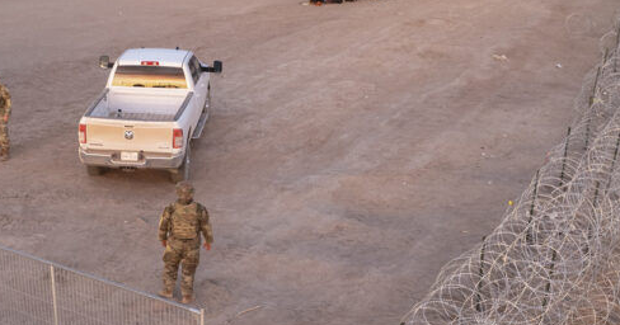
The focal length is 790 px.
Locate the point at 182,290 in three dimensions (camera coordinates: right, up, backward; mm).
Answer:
(-1535, -1514, -9258)

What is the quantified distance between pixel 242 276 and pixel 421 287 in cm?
222

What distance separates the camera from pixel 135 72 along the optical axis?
13.7m

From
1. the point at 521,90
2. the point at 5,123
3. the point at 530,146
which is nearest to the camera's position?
the point at 5,123

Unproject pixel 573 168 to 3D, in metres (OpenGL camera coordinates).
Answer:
(3.86, -0.08, -12.55)

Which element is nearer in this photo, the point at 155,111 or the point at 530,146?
the point at 155,111

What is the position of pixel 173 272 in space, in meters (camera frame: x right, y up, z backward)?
(-1.62, -1.28, -9.11)

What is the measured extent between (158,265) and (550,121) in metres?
10.2

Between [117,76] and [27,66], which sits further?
[27,66]

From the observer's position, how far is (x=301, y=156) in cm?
1445

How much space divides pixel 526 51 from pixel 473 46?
1469 millimetres

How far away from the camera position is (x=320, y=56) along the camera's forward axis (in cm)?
2215

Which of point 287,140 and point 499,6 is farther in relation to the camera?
point 499,6

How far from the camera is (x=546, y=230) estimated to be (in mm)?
8740

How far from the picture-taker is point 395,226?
1181 centimetres

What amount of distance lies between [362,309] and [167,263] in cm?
235

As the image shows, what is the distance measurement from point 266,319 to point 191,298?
933mm

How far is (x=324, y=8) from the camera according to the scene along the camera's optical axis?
30.0m

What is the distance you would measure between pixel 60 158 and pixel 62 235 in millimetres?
3291

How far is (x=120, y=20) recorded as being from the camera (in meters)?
26.5

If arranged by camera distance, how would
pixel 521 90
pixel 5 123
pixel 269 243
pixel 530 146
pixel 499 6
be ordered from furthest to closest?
pixel 499 6
pixel 521 90
pixel 530 146
pixel 5 123
pixel 269 243

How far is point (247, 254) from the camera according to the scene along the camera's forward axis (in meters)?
10.6

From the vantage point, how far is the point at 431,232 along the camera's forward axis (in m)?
11.7
